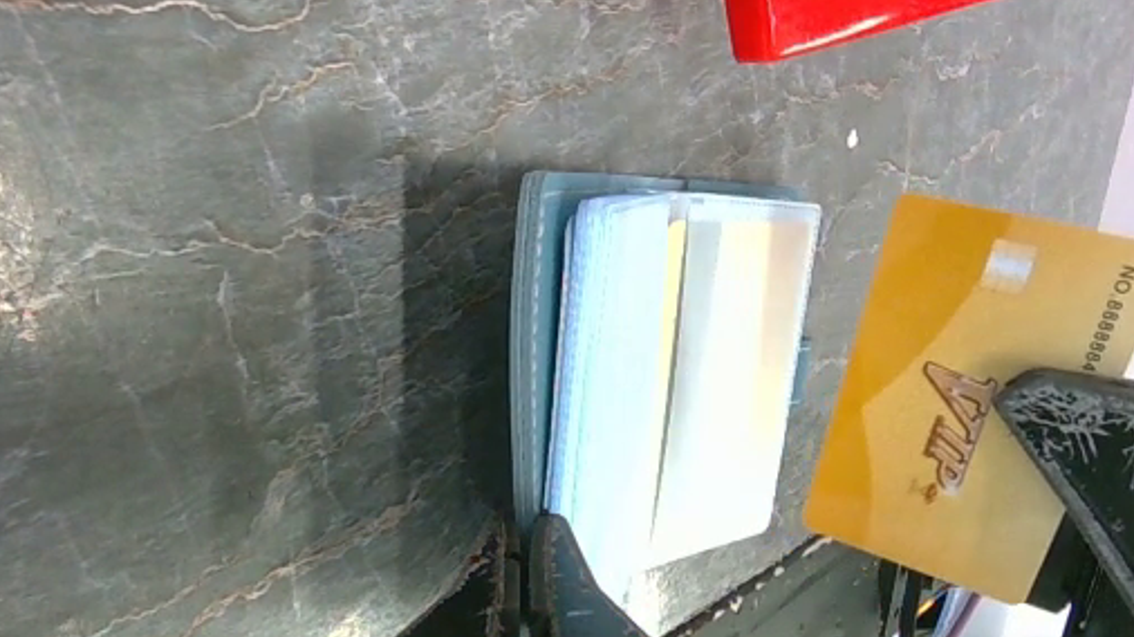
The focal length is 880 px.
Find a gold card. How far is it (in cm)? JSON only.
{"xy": [984, 294], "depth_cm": 18.9}
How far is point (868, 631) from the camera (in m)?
0.431
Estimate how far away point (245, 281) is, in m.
0.136
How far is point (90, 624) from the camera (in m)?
0.131
